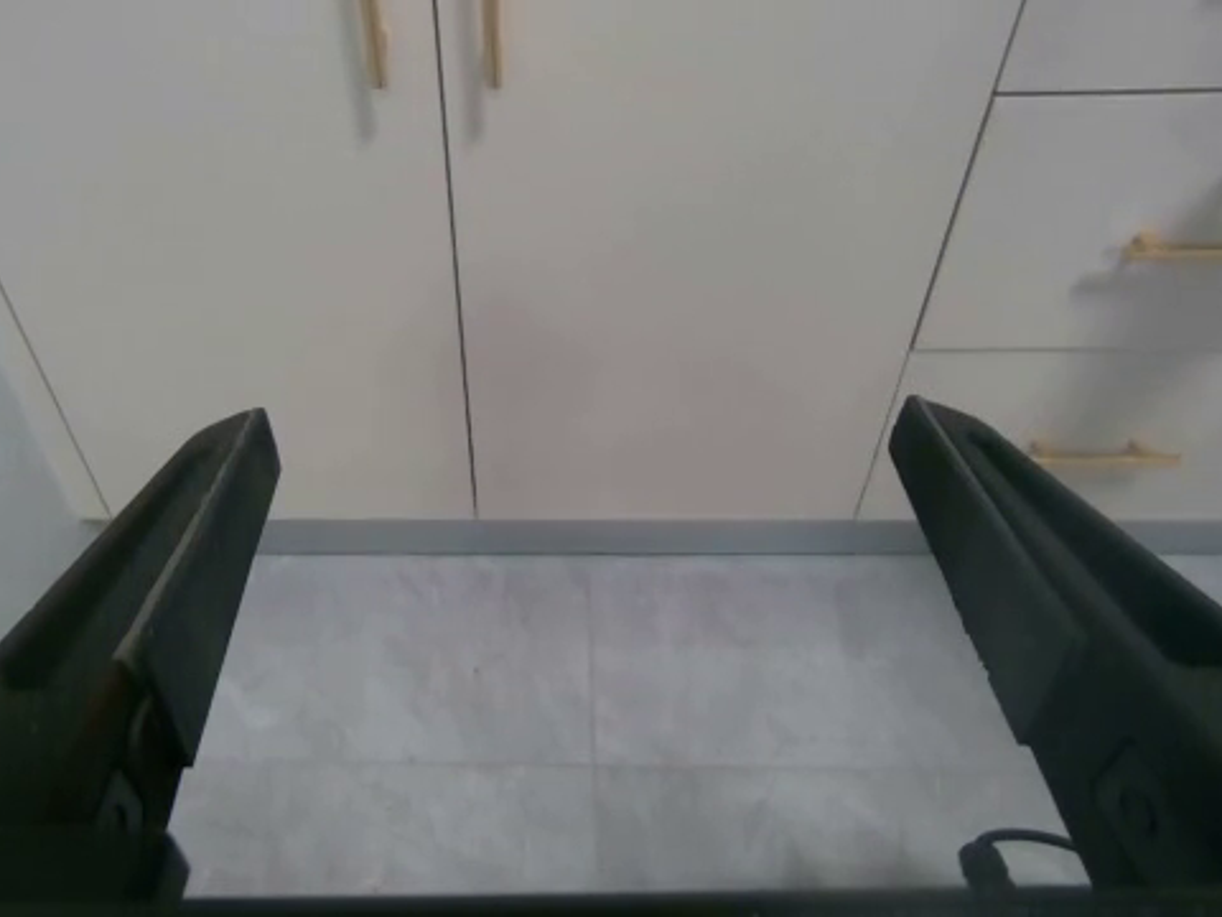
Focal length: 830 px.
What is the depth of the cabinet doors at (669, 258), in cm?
70.6
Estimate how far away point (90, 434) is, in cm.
82.1
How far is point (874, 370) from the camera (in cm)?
77.7
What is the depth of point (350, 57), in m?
0.596
